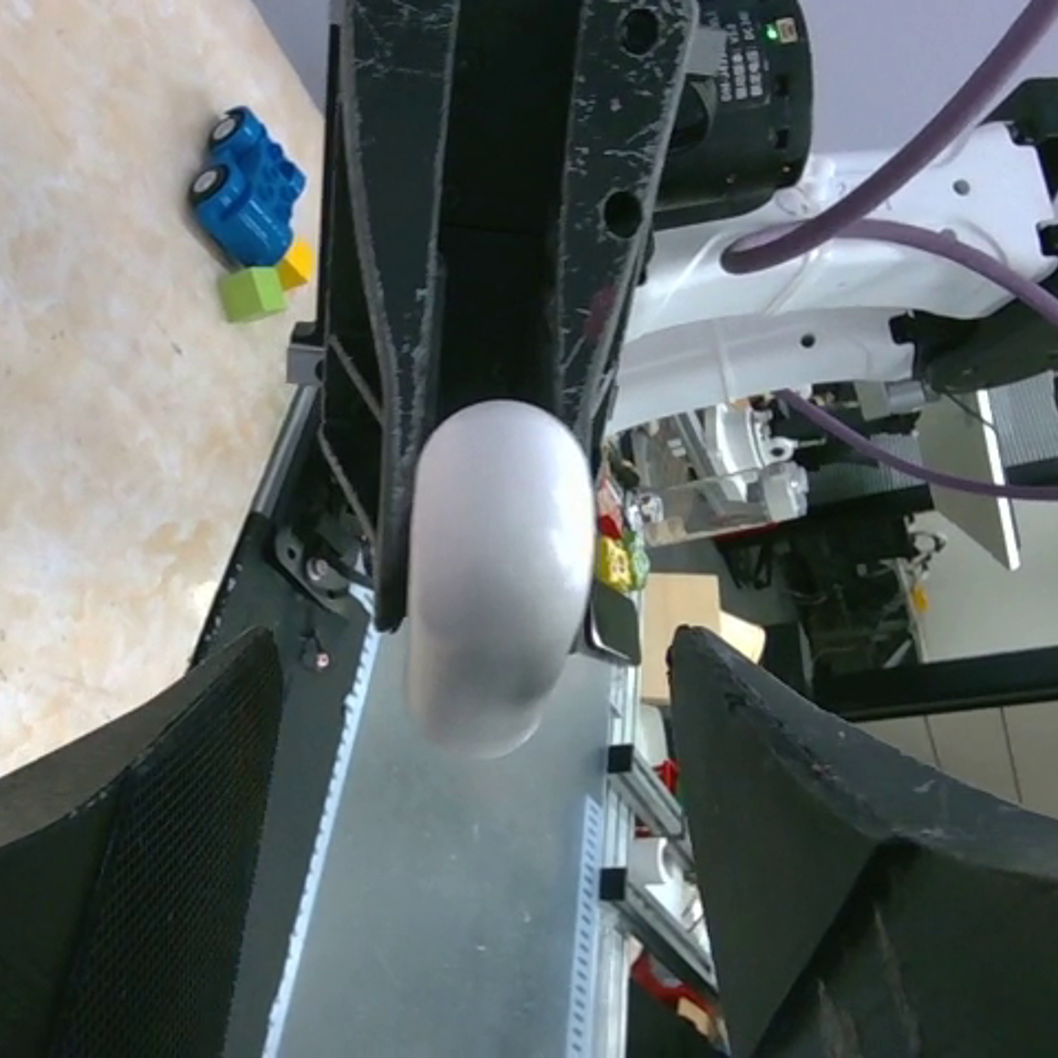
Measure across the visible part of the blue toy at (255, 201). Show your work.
Physical size ≈ 7.3 cm
Opposite edges: (208, 147), (290, 242)
Size in pixels = sqrt((290 - 208)^2 + (242 - 147)^2) = 125 px
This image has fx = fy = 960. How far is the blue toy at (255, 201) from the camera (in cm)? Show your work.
Depth = focal length * physical size / size in pixels = 960 * 7.3 / 125 = 56.1 cm
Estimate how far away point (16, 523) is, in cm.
39.5
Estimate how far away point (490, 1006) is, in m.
0.64
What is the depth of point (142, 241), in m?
0.50
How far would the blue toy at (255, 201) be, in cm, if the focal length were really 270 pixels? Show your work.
Depth = focal length * physical size / size in pixels = 270 * 7.3 / 125 = 15.8 cm
